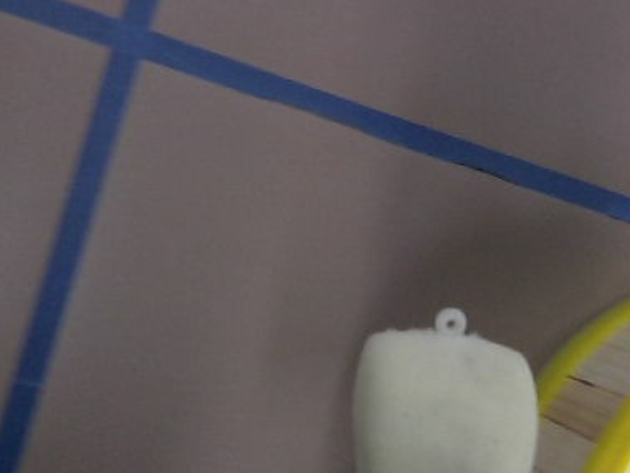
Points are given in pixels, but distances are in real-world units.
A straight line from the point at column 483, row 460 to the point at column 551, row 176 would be 0.182 metres long.
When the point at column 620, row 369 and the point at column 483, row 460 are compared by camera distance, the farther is the point at column 620, row 369.
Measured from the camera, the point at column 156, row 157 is 0.262 metres away.
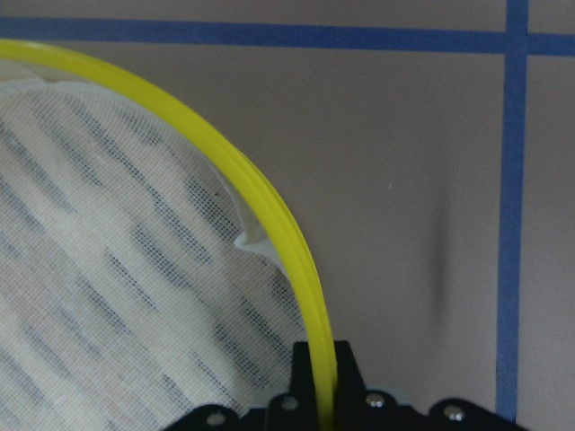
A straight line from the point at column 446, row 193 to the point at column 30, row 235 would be 0.183 metres long.
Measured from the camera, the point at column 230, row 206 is 0.181 metres away.
